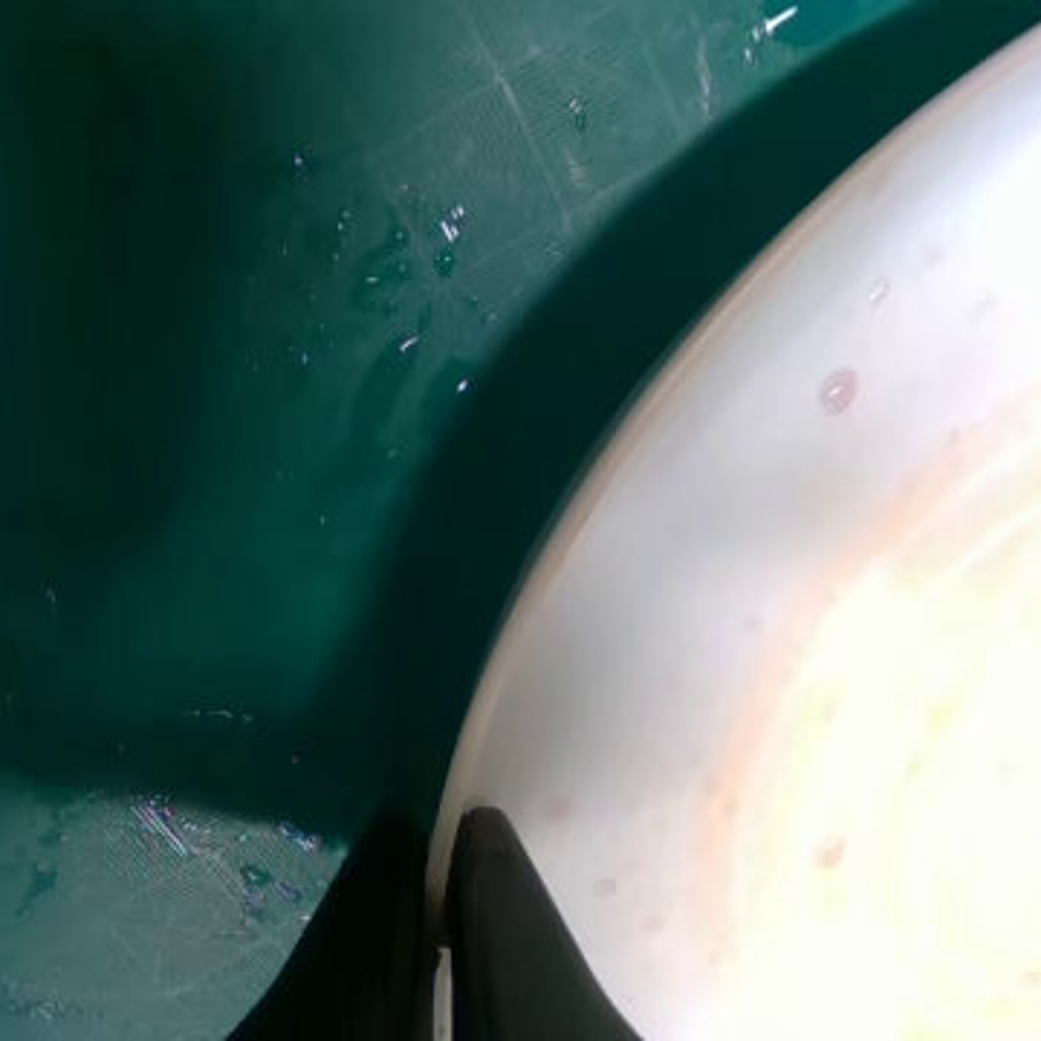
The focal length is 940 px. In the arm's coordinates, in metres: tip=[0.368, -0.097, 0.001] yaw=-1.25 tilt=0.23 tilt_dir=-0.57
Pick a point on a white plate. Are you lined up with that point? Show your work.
White plate: at (909, 747)
Going straight down, the gripper lands at: (421, 833)
Gap right in the image: about 0.055 m
Gap up in the image: about 0.006 m
Image right, in the arm's axes = (cos(yaw), sin(yaw)) = (cos(-1.25), sin(-1.25)) = (0.315, -0.949)
Image up, in the arm's axes = (-sin(yaw), cos(yaw)) = (0.949, 0.315)
Move = gap right * image right + gap up * image up = 0.055 * (0.315, -0.949) + 0.006 * (0.949, 0.315) = (0.023, -0.050) m
Goal = tip + move = (0.368, -0.097) + (0.023, -0.050) = (0.391, -0.147) m
Distance to move = sqrt(0.023^2 + (-0.050)^2) = 0.055 m
Lined up (within 0.02 m)? 0.055 >= 0.02, so no
